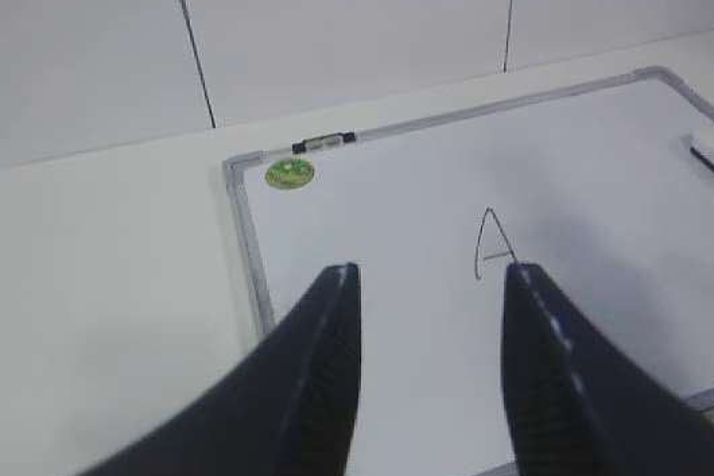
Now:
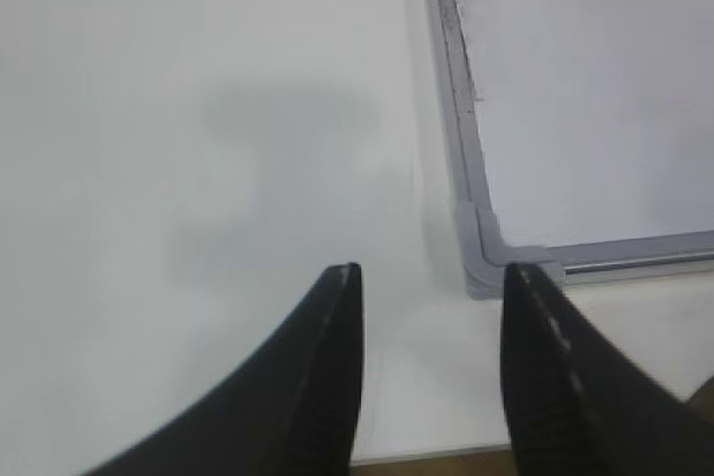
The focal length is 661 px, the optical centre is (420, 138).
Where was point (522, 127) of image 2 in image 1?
hidden
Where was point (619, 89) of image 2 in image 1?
[400, 384]
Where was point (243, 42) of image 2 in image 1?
[106, 398]
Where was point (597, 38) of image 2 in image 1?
[381, 344]
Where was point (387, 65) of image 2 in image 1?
hidden
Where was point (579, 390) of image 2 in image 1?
on the gripper
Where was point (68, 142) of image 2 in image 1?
out of view
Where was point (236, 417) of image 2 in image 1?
on the gripper
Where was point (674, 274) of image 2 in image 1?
out of view
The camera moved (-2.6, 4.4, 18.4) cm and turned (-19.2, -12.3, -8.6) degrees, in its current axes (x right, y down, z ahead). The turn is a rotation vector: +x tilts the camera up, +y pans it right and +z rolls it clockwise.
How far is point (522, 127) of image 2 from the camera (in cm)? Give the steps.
In image 1: hidden, so can't triangulate
Estimated depth ≈ 37.3 cm
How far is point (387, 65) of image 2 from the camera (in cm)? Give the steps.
In image 1: hidden, so can't triangulate
Estimated depth ≈ 40.5 cm
